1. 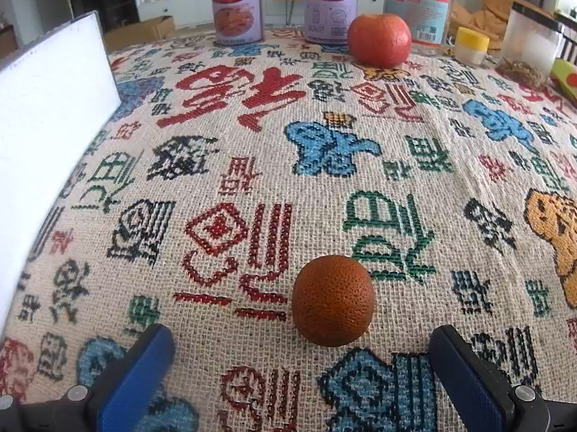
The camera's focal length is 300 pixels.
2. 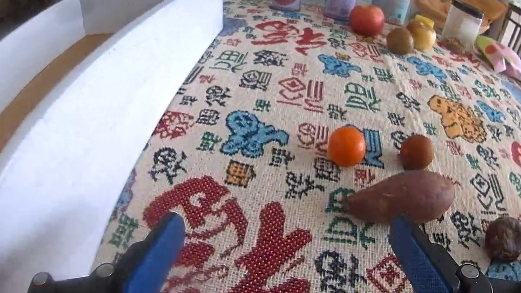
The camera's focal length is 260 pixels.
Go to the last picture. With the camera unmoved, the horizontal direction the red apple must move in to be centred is left.
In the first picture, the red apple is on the right.
